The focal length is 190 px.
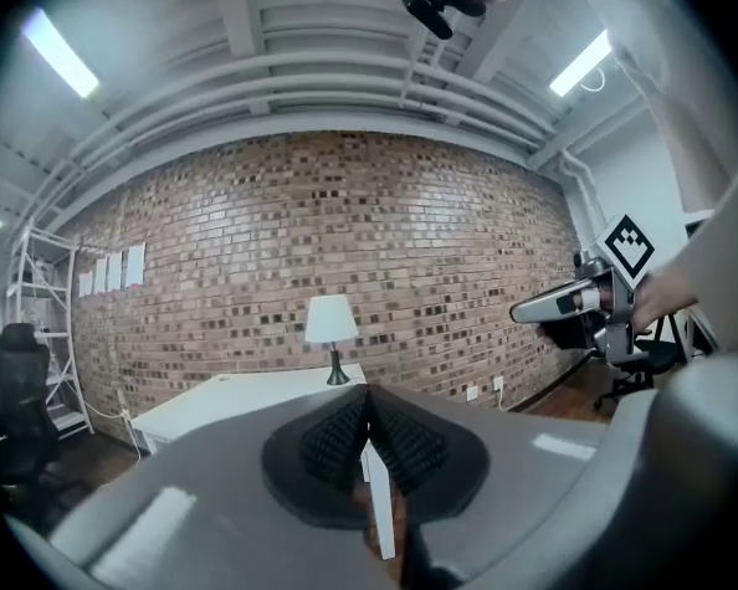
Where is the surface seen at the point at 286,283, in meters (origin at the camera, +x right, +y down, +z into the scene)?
(-0.449, -0.060, 0.964)

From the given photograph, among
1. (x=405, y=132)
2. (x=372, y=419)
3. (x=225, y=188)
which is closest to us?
(x=372, y=419)

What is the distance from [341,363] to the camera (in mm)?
981

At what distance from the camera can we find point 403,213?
1.134 m

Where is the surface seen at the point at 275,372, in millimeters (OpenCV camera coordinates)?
(-500, 415, 898)

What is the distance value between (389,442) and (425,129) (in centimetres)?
199.3

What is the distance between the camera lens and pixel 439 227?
46.27 inches

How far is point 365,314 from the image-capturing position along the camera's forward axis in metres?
1.029

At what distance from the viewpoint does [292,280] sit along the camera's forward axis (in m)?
0.972

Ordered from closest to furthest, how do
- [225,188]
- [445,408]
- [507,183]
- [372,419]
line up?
[445,408] → [372,419] → [225,188] → [507,183]

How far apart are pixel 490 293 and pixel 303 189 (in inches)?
56.54

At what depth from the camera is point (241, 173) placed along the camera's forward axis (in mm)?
959

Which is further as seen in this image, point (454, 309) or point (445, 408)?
point (454, 309)

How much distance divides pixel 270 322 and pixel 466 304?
120.0 centimetres

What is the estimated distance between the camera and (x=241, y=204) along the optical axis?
946 millimetres

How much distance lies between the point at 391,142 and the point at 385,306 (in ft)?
4.105

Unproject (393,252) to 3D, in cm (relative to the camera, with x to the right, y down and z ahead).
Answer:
(14.5, -25.3, 109.4)

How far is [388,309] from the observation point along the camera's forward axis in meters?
1.056

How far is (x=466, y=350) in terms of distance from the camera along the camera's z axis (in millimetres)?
1130

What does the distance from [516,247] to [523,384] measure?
114.2 cm

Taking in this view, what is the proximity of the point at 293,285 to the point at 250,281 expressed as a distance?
0.824 feet

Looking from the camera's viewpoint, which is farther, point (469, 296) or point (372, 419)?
point (469, 296)

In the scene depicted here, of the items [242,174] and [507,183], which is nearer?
[242,174]
